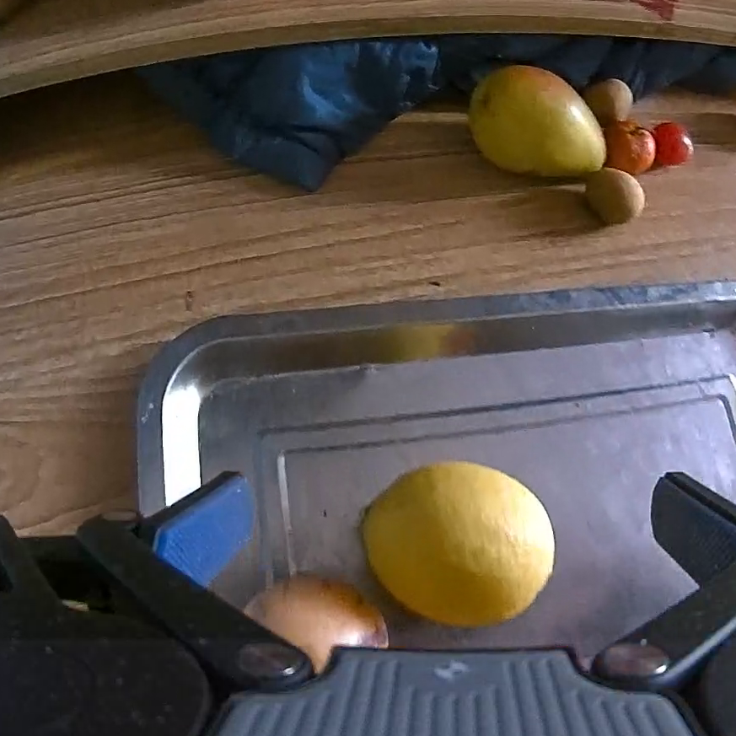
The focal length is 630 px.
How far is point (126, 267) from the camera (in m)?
0.255
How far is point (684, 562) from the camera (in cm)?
11.6
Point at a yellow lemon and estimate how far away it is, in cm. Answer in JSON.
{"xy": [458, 539], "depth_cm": 18.2}
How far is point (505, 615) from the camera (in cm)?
19.2
